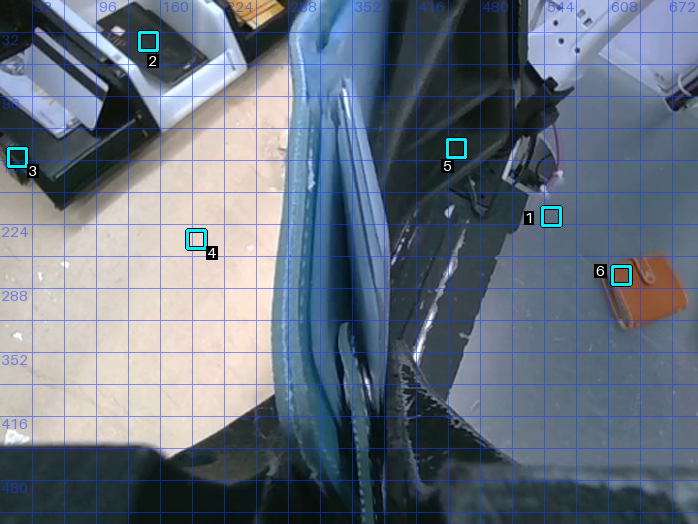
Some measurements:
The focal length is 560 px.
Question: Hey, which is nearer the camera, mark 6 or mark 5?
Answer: Mark 5

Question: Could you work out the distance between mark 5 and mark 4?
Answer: 405 millimeters

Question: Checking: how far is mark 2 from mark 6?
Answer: 601 millimeters

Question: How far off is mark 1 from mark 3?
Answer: 562 millimeters

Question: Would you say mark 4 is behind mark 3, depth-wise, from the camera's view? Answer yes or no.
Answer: Yes

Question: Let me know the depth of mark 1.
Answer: 681 millimeters

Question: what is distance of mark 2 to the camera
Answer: 614 millimeters

